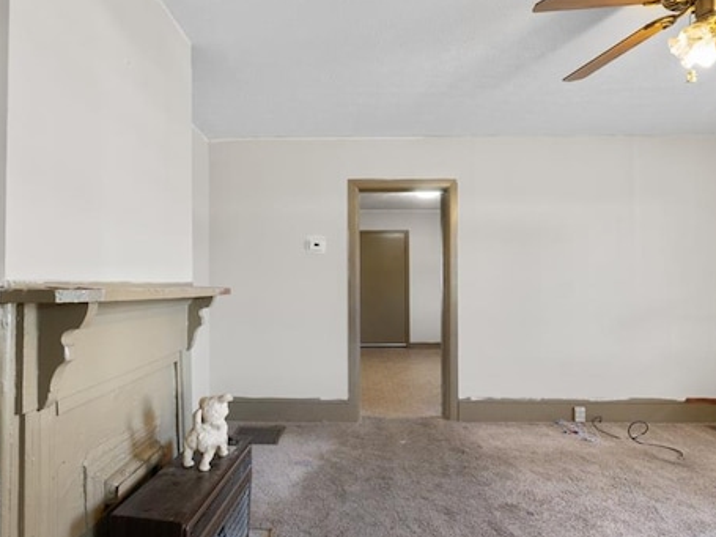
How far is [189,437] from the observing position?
4.37 feet

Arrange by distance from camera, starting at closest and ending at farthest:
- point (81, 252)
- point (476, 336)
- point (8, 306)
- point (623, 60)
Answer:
point (8, 306), point (81, 252), point (623, 60), point (476, 336)

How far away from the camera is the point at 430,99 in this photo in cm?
269

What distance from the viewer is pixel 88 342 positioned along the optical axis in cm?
100

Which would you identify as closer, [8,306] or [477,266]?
[8,306]

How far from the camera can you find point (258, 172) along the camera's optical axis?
333 centimetres

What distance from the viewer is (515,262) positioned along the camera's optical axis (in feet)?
11.1

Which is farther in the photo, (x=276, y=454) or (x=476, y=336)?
(x=476, y=336)

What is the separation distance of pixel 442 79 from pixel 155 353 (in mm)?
2095

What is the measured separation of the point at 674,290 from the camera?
3370 millimetres

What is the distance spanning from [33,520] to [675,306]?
4.12 metres

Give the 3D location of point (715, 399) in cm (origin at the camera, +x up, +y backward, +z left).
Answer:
(-104, -331, -280)

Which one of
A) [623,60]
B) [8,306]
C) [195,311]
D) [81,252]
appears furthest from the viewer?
[623,60]

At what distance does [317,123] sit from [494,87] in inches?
48.5

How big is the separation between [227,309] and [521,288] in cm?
240

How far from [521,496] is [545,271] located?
73.1 inches

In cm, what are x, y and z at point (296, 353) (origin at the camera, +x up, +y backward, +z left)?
(-70, -325, 51)

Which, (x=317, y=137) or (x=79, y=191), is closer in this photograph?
(x=79, y=191)

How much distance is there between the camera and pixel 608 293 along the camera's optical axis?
11.0 ft

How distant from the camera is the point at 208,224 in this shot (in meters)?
3.29

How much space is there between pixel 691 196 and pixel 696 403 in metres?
1.64

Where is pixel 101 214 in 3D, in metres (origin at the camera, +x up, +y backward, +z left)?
(0.15, -1.15, 0.75)

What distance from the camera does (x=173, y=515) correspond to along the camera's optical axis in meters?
1.00
